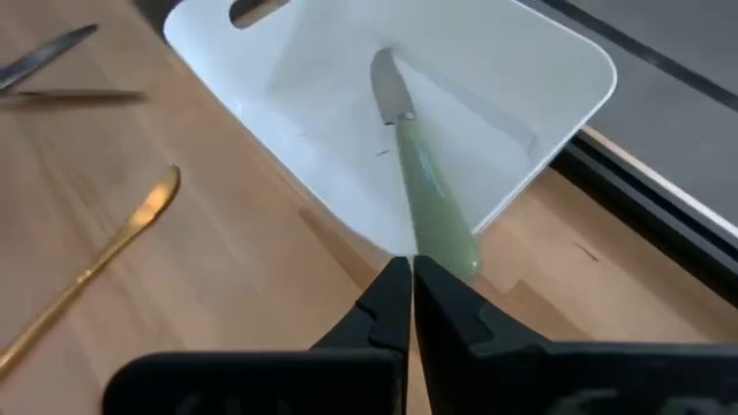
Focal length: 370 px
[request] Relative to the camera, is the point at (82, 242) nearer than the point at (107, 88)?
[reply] yes
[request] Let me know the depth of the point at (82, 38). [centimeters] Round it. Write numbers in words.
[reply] thirty-one centimetres
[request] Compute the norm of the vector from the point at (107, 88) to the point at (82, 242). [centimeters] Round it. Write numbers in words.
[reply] thirteen centimetres
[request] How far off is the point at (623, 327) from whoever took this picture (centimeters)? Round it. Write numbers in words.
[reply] nineteen centimetres
